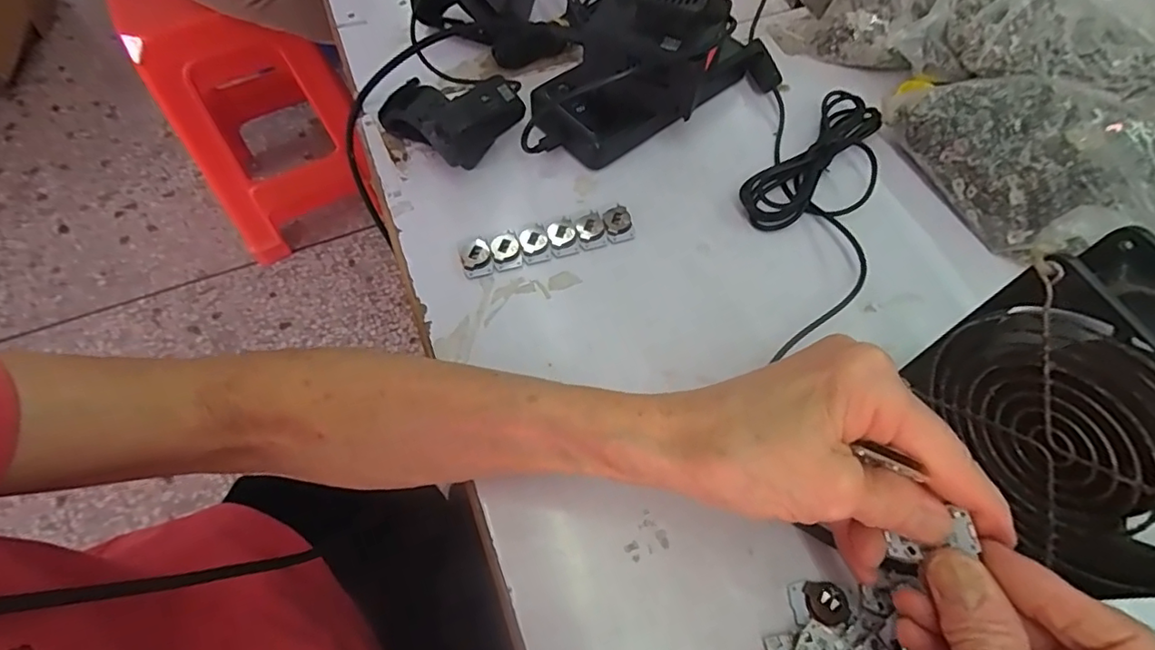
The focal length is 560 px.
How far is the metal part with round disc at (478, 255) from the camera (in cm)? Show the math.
Edges: (476, 238), (476, 277)
Real span ~ 2.4 cm
Span in the image = 277 - 238 = 39 px
Depth = focal length * real span / span in the image = 560 * 2.4 / 39 = 34.5 cm
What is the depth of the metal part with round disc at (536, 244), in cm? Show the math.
Edges: (530, 226), (540, 262)
Real span ~ 2.3 cm
Span in the image = sqrt((540 - 530)**2 + (262 - 226)**2) = 37 px
Depth = focal length * real span / span in the image = 560 * 2.3 / 37 = 34.8 cm
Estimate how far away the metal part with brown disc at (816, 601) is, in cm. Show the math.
Edges: (790, 603), (849, 603)
Real span ~ 2.6 cm
Span in the image = 849 - 790 = 59 px
Depth = focal length * real span / span in the image = 560 * 2.6 / 59 = 24.7 cm
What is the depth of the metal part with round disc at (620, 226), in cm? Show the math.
Edges: (613, 207), (623, 241)
Real span ~ 2.2 cm
Span in the image = sqrt((623 - 613)**2 + (241 - 207)**2) = 35 px
Depth = focal length * real span / span in the image = 560 * 2.2 / 35 = 35.2 cm
